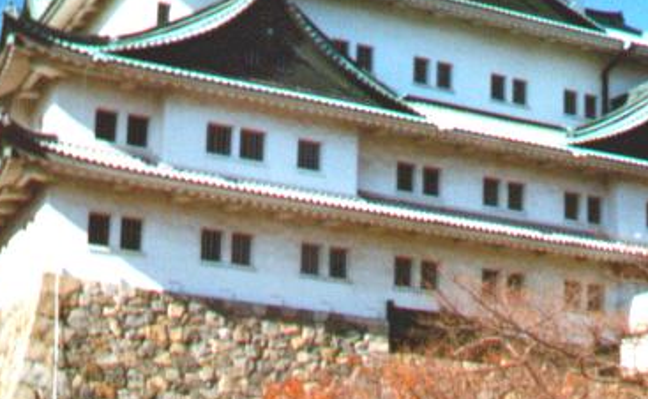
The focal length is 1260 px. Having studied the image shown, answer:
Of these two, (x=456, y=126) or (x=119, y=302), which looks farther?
(x=456, y=126)

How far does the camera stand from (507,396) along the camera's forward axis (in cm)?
2105

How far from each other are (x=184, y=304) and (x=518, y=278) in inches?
291

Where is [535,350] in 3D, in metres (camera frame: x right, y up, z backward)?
(3.71, -2.65, -21.79)

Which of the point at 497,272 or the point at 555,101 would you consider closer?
the point at 497,272

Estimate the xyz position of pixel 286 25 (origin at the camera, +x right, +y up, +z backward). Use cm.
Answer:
(-77, 371, -2727)

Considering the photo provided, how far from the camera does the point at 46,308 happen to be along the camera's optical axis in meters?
23.2

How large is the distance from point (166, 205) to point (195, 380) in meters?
3.47

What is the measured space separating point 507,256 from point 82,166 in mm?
9498

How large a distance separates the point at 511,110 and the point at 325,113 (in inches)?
265

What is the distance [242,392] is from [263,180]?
4432 mm

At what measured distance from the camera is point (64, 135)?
25091 millimetres

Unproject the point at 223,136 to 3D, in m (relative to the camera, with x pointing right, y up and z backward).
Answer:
(-2.04, 1.28, -26.17)

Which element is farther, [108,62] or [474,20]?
[474,20]

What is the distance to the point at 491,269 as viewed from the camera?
88.9 ft

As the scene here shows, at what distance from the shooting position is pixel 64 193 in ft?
78.9

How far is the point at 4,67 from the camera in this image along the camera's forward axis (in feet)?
83.7

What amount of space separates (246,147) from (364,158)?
3.01 metres

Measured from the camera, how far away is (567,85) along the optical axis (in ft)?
107

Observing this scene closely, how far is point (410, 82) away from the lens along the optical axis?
3049cm

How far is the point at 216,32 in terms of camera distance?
86.5 ft
